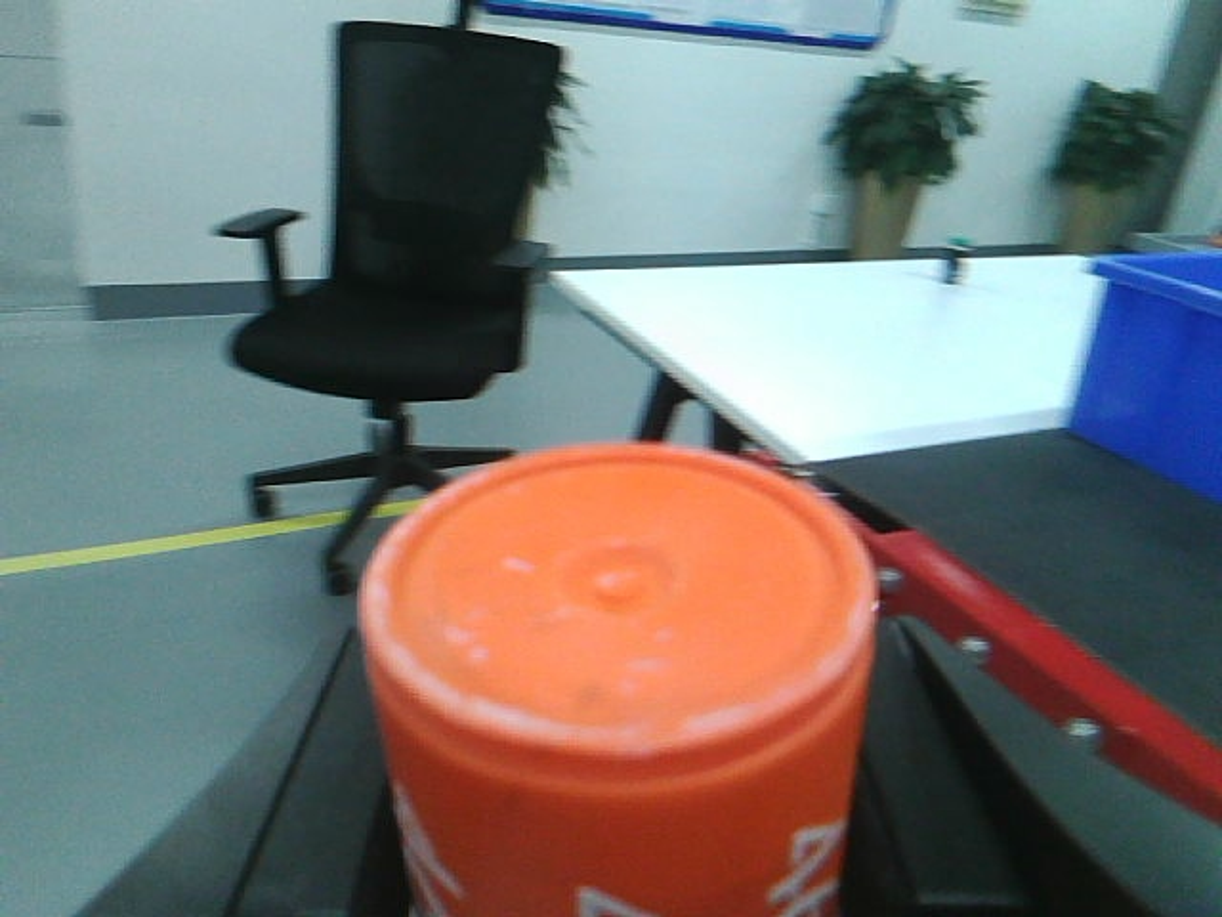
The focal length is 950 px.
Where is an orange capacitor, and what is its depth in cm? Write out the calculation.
Location: (621, 633)
Edge pixels: (369, 680), (869, 680)
Size in pixels = 869 − 369 = 500 px
Real size ≈ 4.1 cm
Distance from the camera = focal length × real size / size in pixels = 950 × 4.1 / 500 = 7.8 cm
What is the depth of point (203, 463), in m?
2.52
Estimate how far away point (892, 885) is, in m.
0.07
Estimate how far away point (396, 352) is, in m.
1.73
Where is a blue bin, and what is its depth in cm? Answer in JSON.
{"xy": [1156, 373], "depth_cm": 86.4}
